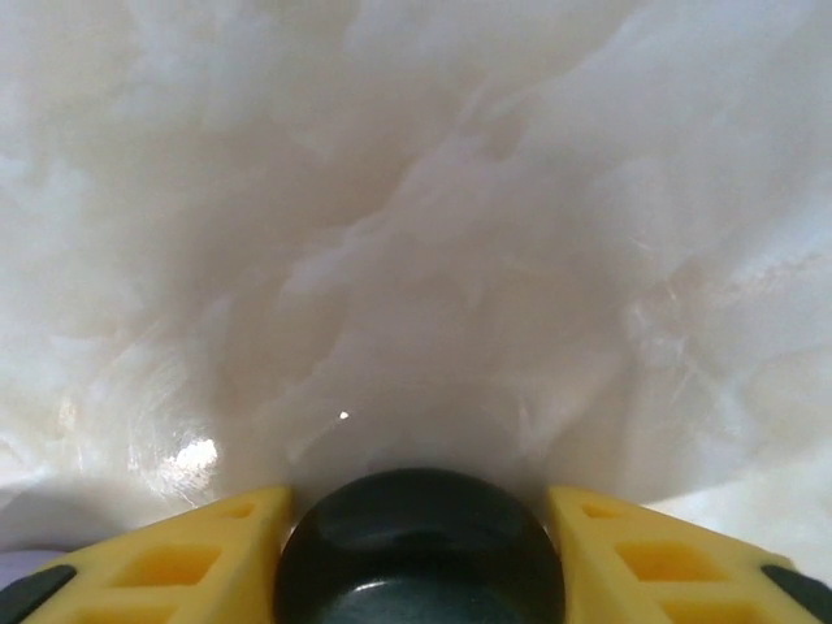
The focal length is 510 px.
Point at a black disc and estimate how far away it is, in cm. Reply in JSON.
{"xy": [417, 545], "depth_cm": 7.4}
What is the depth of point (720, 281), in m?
0.076
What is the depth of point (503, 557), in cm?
7.6
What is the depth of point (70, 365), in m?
0.081
